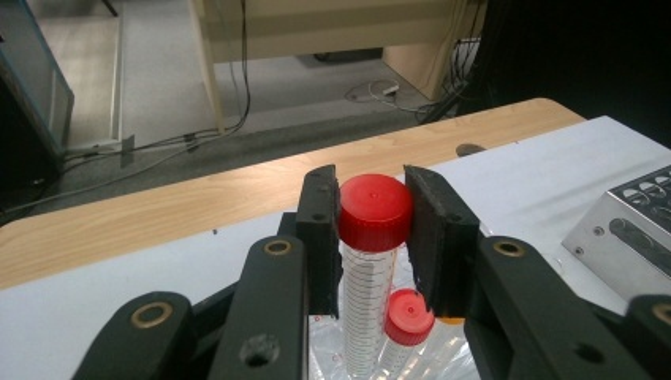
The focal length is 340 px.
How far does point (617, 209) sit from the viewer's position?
11.15 inches

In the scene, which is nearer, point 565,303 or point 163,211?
point 565,303

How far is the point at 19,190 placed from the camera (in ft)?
3.92

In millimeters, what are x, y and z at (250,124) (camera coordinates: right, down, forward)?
(-409, -319, 1667)

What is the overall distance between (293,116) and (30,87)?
3.318 feet

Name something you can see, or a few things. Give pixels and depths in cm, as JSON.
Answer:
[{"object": "red-capped tube", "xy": [374, 238], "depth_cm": 9.8}]

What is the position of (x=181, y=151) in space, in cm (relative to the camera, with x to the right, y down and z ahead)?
(-66.6, -16.8, 148.4)

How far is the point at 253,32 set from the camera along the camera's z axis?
4.386 feet

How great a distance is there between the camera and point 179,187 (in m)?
0.39

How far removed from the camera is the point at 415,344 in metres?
0.13

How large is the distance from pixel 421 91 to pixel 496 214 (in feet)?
5.86

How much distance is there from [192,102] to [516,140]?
1.69 m

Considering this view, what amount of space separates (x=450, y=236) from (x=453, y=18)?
6.153 feet

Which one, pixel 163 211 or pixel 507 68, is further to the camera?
pixel 507 68

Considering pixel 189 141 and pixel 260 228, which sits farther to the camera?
pixel 189 141

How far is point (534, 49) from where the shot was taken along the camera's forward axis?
3.909 ft

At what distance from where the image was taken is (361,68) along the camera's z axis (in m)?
2.22

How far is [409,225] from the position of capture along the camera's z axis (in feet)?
0.33
